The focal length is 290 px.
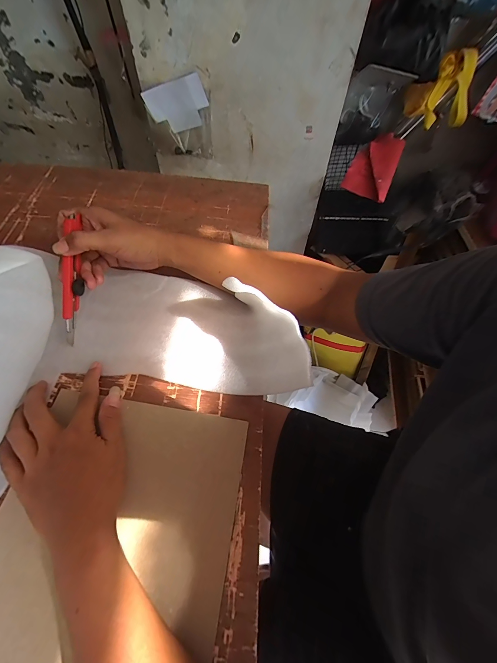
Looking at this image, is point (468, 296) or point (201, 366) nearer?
point (468, 296)

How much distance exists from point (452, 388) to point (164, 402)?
306mm

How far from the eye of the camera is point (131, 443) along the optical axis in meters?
0.33

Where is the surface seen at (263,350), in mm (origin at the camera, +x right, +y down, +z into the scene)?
(19, 24, 375)

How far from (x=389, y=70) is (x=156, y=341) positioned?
665 mm

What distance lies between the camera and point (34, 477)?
28.4 centimetres

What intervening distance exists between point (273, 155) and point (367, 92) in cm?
23.5

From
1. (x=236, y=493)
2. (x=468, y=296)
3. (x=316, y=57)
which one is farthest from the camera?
(x=316, y=57)

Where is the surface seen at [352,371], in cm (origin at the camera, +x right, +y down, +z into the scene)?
(42.9, 16.3, 120.4)

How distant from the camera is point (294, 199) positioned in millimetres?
819

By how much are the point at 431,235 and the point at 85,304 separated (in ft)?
2.71

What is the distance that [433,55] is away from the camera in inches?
21.07

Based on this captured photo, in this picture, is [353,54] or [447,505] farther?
[353,54]

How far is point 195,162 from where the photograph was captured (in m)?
0.76

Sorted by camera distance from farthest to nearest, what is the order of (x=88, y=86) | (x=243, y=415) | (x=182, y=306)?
(x=88, y=86), (x=182, y=306), (x=243, y=415)

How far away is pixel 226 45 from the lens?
1.874 feet

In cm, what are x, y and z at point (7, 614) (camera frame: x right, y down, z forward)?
(-21.1, 24.7, 25.6)

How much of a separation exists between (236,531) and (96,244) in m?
0.36

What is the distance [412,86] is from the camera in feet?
1.97

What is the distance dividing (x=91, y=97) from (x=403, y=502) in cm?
120.0

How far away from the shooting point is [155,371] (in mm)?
357

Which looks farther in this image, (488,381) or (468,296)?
(468,296)

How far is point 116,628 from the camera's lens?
0.21 metres
